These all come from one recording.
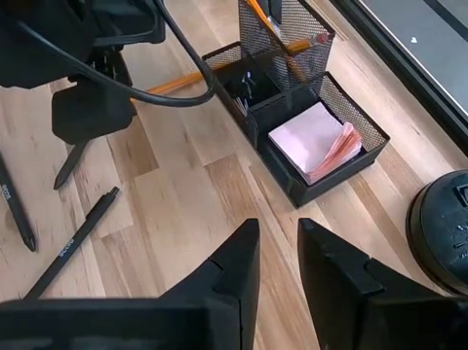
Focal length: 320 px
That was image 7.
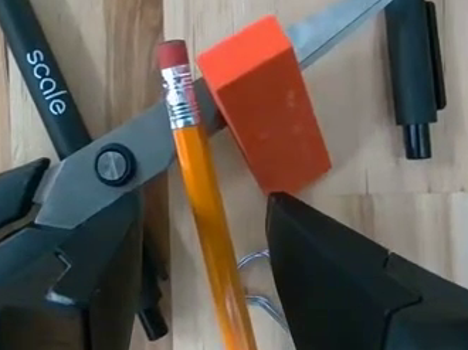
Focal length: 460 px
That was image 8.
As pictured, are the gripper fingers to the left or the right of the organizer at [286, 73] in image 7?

left

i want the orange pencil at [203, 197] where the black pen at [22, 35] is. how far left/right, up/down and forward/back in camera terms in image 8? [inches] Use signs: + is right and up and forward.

[-2, 2, 1]

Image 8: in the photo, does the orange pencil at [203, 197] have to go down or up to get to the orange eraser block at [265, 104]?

up

